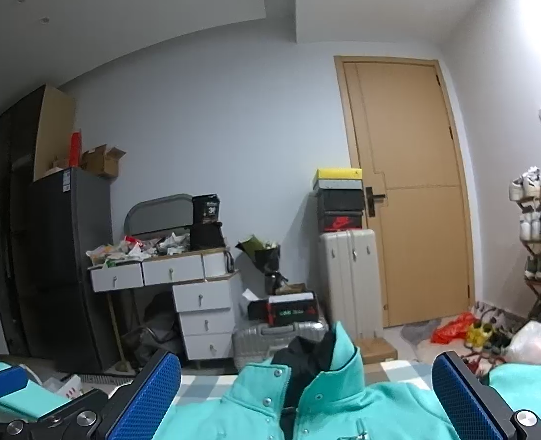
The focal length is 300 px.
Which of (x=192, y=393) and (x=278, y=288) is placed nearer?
(x=192, y=393)

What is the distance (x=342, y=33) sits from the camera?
199.2 cm

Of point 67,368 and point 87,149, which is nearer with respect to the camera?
point 67,368

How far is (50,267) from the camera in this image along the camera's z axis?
1.612 meters

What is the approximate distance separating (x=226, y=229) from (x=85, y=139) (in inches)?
59.90

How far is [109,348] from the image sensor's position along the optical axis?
170.3 centimetres

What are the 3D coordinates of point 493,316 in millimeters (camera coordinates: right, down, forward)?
(1352, 545, 1393)

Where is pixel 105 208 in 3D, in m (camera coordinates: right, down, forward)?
(-1.242, -0.130, 2.035)

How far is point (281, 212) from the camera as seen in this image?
79.33 inches

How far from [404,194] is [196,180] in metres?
1.457

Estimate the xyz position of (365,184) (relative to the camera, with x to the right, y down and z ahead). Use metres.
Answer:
(0.641, -0.258, 1.991)

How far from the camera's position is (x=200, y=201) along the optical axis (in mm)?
1641

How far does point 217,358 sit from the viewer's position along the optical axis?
1.525 metres

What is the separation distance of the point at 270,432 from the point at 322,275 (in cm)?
133.7

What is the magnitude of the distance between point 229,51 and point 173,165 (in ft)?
3.346

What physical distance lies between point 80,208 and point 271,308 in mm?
1424

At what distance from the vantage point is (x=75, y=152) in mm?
1961

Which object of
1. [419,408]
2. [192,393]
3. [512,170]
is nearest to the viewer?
[419,408]

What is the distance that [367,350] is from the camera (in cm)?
125.3

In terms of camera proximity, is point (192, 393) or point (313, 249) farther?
point (313, 249)

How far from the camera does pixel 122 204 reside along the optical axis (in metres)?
2.100

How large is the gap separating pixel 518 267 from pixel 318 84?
187.2cm

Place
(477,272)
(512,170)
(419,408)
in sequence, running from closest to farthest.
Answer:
(419,408)
(512,170)
(477,272)
